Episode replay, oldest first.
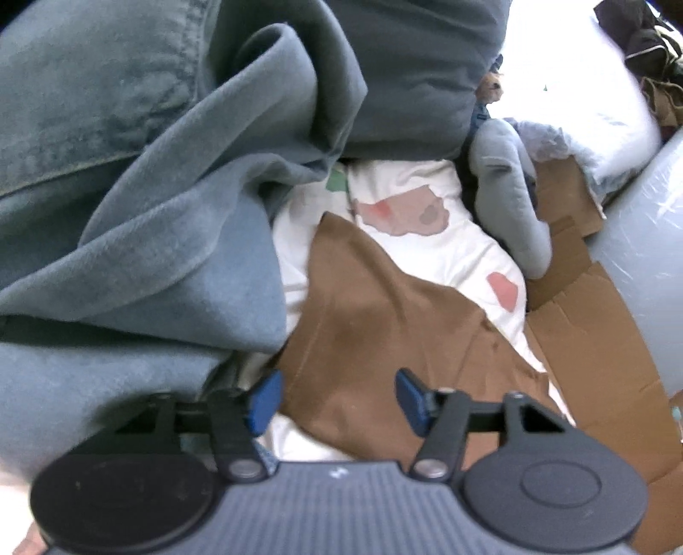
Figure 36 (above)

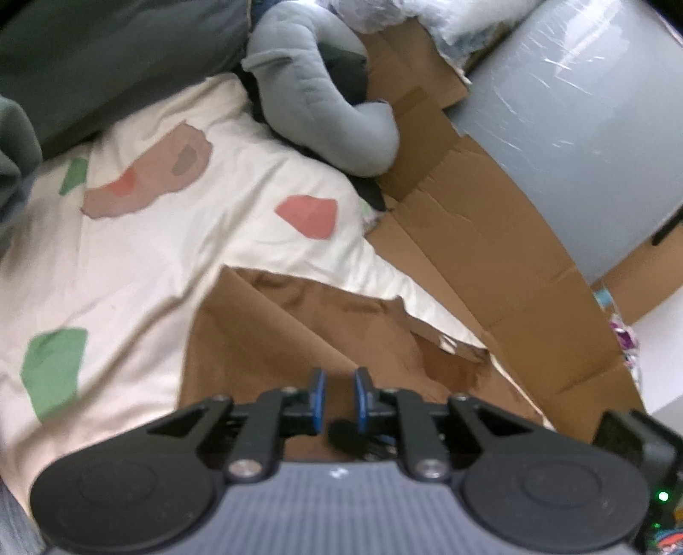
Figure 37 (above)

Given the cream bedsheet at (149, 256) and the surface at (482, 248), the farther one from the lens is the surface at (482, 248).
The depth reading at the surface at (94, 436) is 15 cm.
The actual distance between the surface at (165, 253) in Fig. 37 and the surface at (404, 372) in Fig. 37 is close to 26 cm.
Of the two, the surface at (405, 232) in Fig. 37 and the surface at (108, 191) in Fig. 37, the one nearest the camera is the surface at (108, 191) in Fig. 37.
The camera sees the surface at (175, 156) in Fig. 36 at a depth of 8 cm.
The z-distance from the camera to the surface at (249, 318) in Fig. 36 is 13 cm.
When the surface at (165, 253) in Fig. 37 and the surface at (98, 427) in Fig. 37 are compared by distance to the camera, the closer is the surface at (98, 427) in Fig. 37.
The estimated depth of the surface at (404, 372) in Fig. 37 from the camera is 33 cm.
